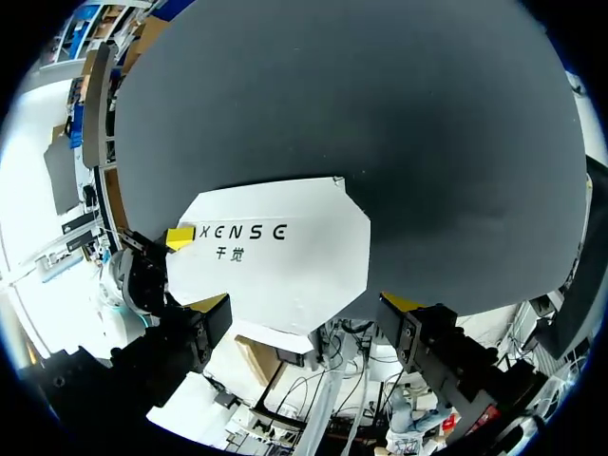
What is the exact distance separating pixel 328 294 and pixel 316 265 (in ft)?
0.079

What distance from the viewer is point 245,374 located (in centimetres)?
210.8

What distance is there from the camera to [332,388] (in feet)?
2.455

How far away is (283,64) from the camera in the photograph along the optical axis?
188 millimetres

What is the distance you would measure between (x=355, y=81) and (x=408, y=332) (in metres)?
0.232

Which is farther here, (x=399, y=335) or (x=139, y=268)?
(x=139, y=268)

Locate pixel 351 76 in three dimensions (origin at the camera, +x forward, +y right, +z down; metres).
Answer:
(0.172, 0.051, -0.170)

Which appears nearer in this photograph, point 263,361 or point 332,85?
point 332,85

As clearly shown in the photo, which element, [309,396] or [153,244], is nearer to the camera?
[153,244]

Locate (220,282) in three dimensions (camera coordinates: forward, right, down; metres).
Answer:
(0.165, -0.077, 0.049)

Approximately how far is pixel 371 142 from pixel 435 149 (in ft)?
0.237

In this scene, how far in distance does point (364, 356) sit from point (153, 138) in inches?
55.38

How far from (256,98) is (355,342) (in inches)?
49.72

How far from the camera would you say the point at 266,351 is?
114.2 centimetres

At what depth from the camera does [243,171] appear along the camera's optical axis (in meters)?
0.259

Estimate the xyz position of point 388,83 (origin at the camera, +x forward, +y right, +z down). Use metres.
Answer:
(0.162, 0.089, -0.158)

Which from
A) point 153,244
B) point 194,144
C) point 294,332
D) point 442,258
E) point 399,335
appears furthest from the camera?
point 194,144

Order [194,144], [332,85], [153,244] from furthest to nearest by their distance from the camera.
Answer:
[194,144] → [153,244] → [332,85]

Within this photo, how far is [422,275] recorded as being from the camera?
22.1 cm

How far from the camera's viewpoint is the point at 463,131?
149mm

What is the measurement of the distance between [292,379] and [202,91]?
2.172 m

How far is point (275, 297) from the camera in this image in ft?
0.470

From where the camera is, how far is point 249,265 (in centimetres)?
16.5
